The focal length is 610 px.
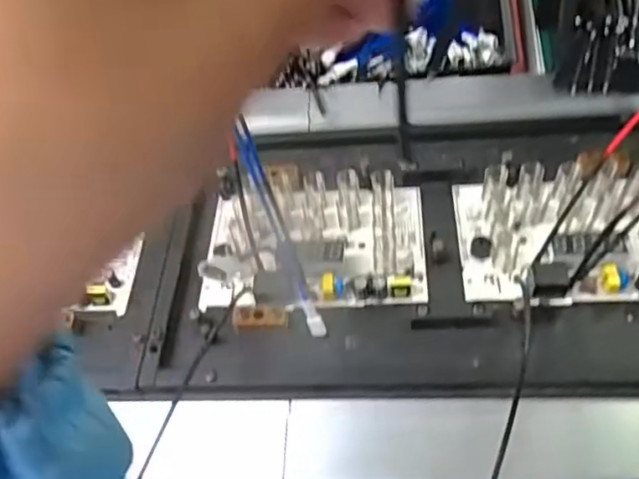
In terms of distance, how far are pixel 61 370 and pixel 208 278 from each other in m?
0.263

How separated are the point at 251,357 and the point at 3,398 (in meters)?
0.238

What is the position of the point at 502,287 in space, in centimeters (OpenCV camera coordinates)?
(10.7, 2.8, 35.3)

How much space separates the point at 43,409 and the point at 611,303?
1.042 ft

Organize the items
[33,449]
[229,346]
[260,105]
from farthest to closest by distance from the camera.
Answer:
[260,105], [229,346], [33,449]

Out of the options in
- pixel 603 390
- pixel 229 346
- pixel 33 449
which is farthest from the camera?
pixel 229 346

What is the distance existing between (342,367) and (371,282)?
2.04 inches

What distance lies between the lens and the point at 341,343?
34.0 cm

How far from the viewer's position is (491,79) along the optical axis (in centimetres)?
44.7

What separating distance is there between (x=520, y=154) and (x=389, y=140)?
9.1 centimetres

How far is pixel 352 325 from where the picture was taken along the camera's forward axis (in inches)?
13.67

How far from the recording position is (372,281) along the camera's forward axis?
1.152ft

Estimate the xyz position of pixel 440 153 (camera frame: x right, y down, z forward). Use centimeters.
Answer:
(8.4, -5.9, 41.7)

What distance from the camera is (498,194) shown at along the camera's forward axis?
1.233ft

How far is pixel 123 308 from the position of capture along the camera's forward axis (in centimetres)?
37.6

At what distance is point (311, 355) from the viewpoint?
1.103 feet

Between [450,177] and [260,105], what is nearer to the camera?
[450,177]

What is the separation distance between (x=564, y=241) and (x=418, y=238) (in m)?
0.085

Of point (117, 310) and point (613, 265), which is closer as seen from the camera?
point (613, 265)

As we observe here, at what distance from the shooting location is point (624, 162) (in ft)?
1.272

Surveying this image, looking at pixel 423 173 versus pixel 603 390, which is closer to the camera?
pixel 603 390

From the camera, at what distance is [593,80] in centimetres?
37.8

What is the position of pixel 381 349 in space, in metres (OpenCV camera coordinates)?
(0.034, 0.061, 0.337)
